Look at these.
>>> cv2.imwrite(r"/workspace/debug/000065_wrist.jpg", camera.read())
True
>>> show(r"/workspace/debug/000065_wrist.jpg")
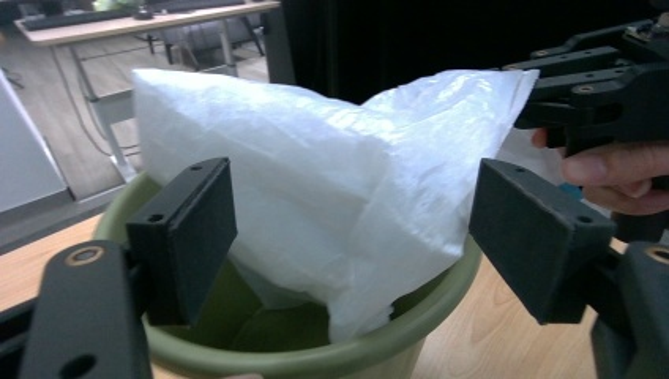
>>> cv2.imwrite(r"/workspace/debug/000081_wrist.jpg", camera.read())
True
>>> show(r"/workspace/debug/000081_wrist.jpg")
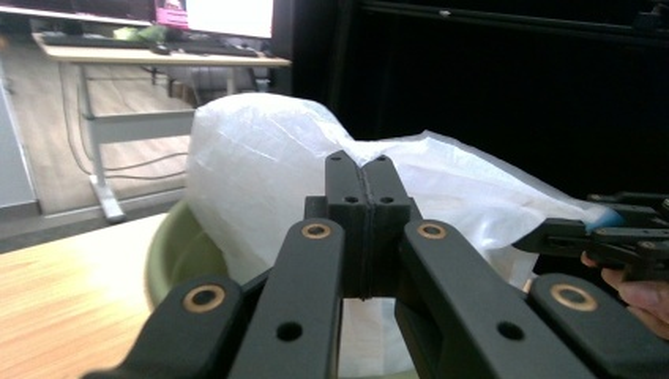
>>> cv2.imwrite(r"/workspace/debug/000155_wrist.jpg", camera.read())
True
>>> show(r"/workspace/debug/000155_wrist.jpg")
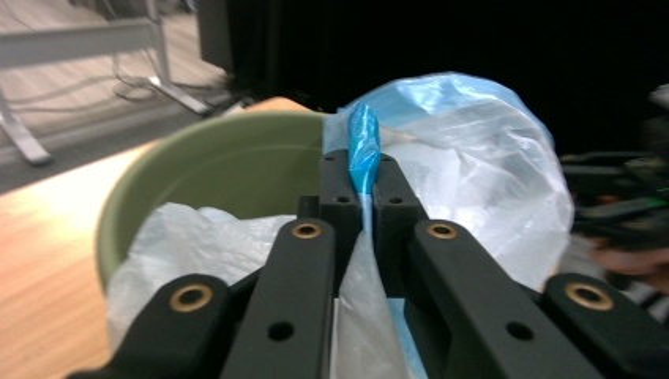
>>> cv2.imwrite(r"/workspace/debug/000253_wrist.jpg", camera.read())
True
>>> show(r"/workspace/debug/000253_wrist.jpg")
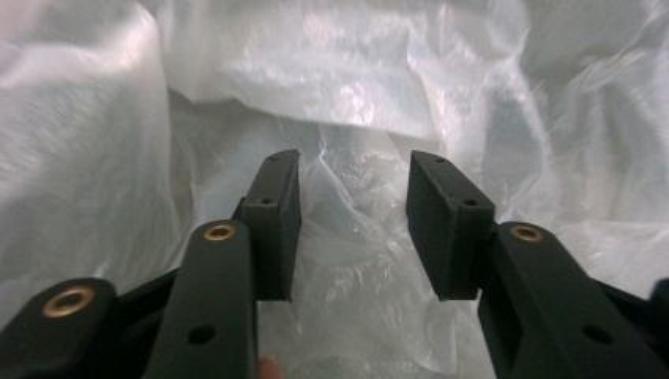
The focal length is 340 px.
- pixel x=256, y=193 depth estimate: 8.7 centimeters
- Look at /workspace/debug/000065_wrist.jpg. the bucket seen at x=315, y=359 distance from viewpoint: 12.6 centimeters
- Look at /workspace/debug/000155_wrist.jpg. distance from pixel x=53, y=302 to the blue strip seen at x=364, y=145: 38.2 centimeters
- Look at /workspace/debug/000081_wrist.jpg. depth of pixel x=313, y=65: 175.1 centimeters
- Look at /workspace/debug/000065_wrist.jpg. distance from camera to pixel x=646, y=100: 13.4 centimeters
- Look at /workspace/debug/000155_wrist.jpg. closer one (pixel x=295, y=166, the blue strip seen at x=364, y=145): the blue strip seen at x=364, y=145
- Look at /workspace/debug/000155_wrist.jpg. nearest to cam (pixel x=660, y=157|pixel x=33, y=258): pixel x=660, y=157
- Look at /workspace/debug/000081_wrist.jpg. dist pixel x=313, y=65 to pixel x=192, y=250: 166.2 centimeters
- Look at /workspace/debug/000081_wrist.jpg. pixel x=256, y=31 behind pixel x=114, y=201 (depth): 25.6 centimeters
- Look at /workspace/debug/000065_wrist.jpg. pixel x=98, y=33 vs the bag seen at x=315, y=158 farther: pixel x=98, y=33
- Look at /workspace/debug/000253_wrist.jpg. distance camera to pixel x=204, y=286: 6.0 centimeters
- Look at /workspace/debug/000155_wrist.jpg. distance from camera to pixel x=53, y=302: 33.1 centimeters
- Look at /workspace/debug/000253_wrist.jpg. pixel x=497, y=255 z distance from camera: 7.5 centimeters
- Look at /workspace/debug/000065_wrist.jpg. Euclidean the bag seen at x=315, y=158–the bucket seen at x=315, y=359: 7.9 centimeters
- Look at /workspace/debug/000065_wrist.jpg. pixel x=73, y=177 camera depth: 175.5 centimeters
